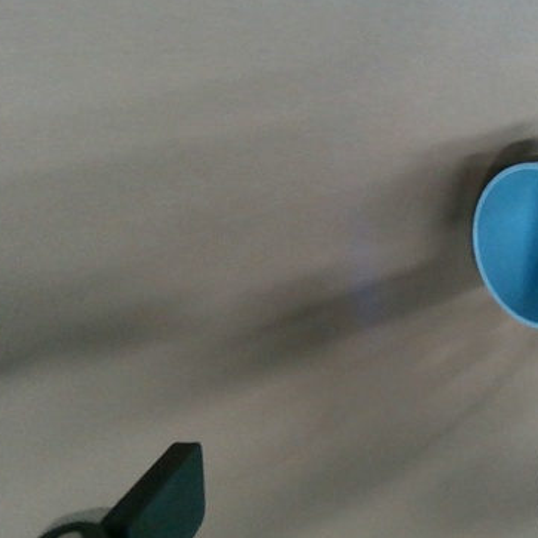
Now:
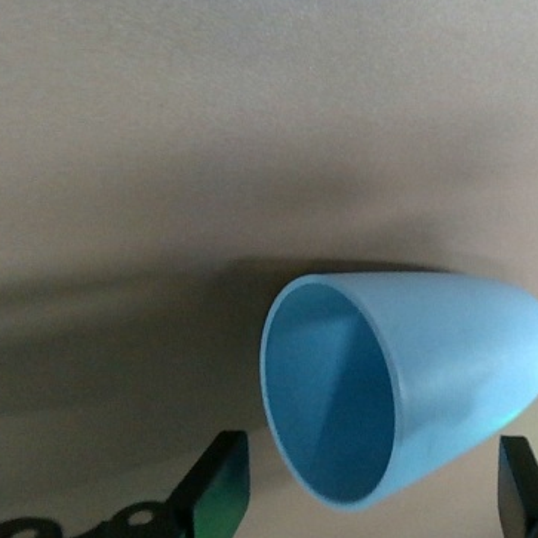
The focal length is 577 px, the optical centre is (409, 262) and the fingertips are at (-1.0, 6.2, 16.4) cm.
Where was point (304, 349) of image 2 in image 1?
[511, 217]
